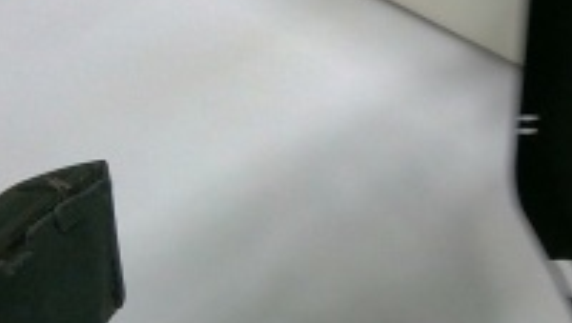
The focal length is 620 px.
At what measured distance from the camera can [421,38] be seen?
347 mm

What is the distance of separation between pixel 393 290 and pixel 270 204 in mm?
64

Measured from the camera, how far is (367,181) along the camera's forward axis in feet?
0.886

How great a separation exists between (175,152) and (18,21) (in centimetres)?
14.5

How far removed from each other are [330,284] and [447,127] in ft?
0.352

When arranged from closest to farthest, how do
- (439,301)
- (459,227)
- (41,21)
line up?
(439,301)
(459,227)
(41,21)

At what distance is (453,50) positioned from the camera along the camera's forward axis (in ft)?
1.112

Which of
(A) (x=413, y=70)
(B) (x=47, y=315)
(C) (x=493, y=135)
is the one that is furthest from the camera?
(A) (x=413, y=70)

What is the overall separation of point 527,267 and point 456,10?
0.160 meters

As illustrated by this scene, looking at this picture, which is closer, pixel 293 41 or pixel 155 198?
pixel 155 198

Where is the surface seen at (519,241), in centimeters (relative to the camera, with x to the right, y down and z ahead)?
(9.5, 3.3, 24.4)

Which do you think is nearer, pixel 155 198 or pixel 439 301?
pixel 439 301

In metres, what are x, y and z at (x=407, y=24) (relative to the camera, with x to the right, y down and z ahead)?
(0.072, -0.080, 0.358)

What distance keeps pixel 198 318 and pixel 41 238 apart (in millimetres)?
157

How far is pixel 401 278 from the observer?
0.765 feet

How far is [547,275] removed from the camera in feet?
0.759

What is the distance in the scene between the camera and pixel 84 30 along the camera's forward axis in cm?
35.7

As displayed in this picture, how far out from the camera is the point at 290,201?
263 millimetres

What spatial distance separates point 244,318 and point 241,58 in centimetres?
15.7

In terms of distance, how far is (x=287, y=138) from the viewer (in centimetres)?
29.0

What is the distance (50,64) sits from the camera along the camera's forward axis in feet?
1.097

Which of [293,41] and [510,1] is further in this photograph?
[293,41]

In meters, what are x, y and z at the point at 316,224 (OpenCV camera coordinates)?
(0.013, 0.026, 0.254)
